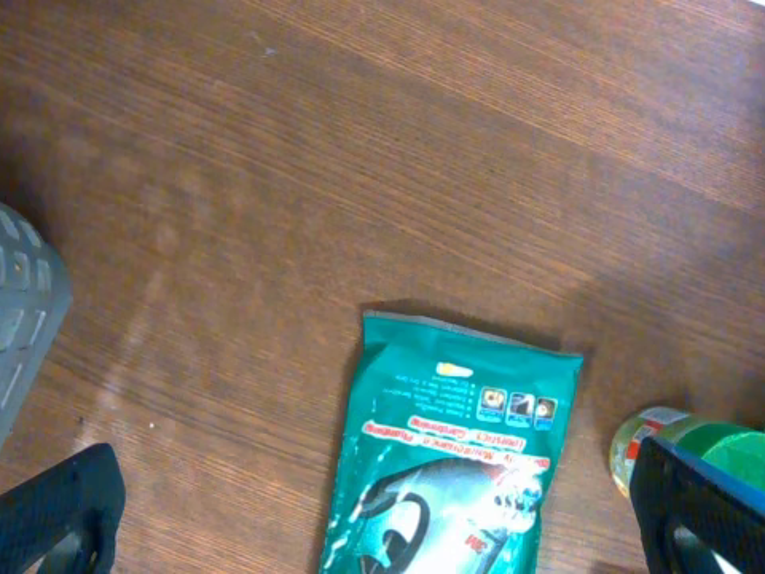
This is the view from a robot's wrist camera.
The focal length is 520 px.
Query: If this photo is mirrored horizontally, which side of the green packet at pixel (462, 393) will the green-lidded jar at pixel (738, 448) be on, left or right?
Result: left
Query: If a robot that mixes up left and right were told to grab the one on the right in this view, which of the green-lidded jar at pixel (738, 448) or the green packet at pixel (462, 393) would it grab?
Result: the green packet
